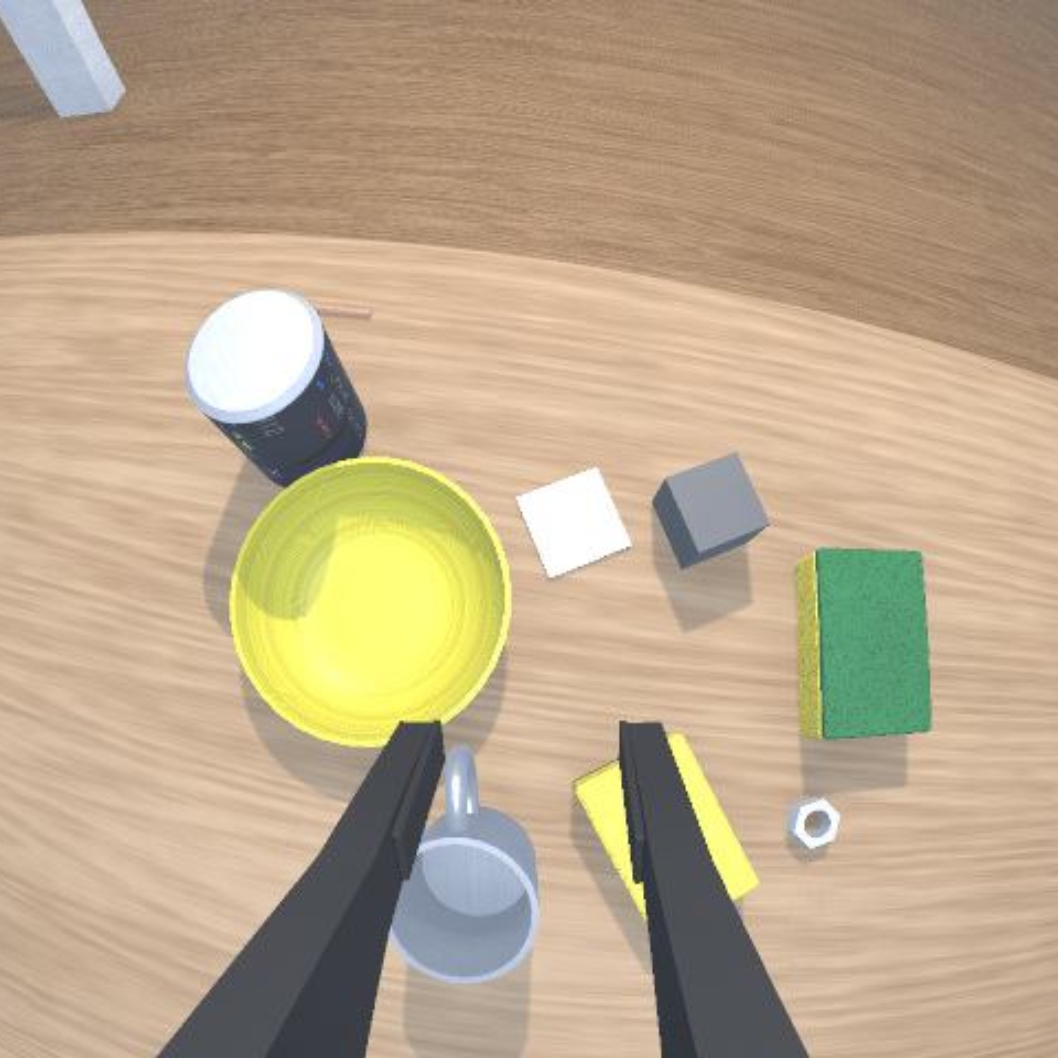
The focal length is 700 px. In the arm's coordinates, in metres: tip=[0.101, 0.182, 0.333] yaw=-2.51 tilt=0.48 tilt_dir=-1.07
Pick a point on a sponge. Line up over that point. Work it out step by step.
Sponge: at (862, 644)
Where the gripper would land: (530, 722)
Gap right in the picture ≈ 0.180 m
Gap up in the picture ≈ 0.034 m
Picture right, in the arm's axes = (cos(yaw), sin(yaw)) = (cos(-2.51), sin(-2.51)) = (-0.807, -0.590)
Picture up, in the arm's axes = (-sin(yaw), cos(yaw)) = (0.590, -0.807)
Move = gap right · picture right + gap up · picture up = 0.180 · (-0.807, -0.590) + 0.034 · (0.590, -0.807) = (-0.125, -0.134) m
Goal = tip + move = (0.101, 0.182) + (-0.125, -0.134) = (-0.024, 0.048) m
Length of the move = √((-0.125)² + (-0.134)²) = 0.183 m
Lined up to begin with (within 0.02 m)? 0.183 ≥ 0.02, so no
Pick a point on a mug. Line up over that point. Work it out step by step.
Mug: at (468, 889)
Where the gripper would land: (530, 722)
Gap right in the picture ≈ -0.035 m
Gap up in the picture ≈ -0.094 m
Picture right, in the arm's axes = (cos(yaw), sin(yaw)) = (cos(-2.51), sin(-2.51)) = (-0.807, -0.590)
Picture up, in the arm's axes = (-sin(yaw), cos(yaw)) = (0.590, -0.807)
Move = gap right · picture right + gap up · picture up = -0.035 · (-0.807, -0.590) + (-0.094) · (0.590, -0.807) = (-0.027, 0.097) m
Goal = tip + move = (0.101, 0.182) + (-0.027, 0.097) = (0.074, 0.279) m
Length of the move = √((-0.027)² + 0.097²) = 0.101 m
Lined up to begin with (within 0.02 m)? 0.101 ≥ 0.02, so no
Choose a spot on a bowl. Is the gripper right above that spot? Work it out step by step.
Bowl: at (369, 600)
Where the gripper would land: (530, 722)
Gap right in the picture ≈ -0.090 m
Gap up in the picture ≈ 0.066 m
Picture right, in the arm's axes = (cos(yaw), sin(yaw)) = (cos(-2.51), sin(-2.51)) = (-0.807, -0.590)
Picture up, in the arm's axes = (-sin(yaw), cos(yaw)) = (0.590, -0.807)
Move = gap right · picture right + gap up · picture up = -0.090 · (-0.807, -0.590) + 0.066 · (0.590, -0.807) = (0.112, 0.000) m
Goal = tip + move = (0.101, 0.182) + (0.112, 0.000) = (0.213, 0.182) m
Length of the move = √(0.112² + 0.000²) = 0.112 m
Lined up (within 0.02 m)? 0.112 ≥ 0.02, so no
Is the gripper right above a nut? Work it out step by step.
Nut: at (825, 825)
Where the gripper would land: (530, 722)
Gap right in the picture ≈ 0.167 m
Gap up in the picture ≈ -0.069 m
Picture right, in the arm's axes = (cos(yaw), sin(yaw)) = (cos(-2.51), sin(-2.51)) = (-0.807, -0.590)
Picture up, in the arm's axes = (-sin(yaw), cos(yaw)) = (0.590, -0.807)
Move = gap right · picture right + gap up · picture up = 0.167 · (-0.807, -0.590) + (-0.069) · (0.590, -0.807) = (-0.175, -0.043) m
Goal = tip + move = (0.101, 0.182) + (-0.175, -0.043) = (-0.074, 0.139) m
Length of the move = √((-0.175)² + (-0.043)²) = 0.180 m
Lined up (within 0.02 m)? 0.180 ≥ 0.02, so no
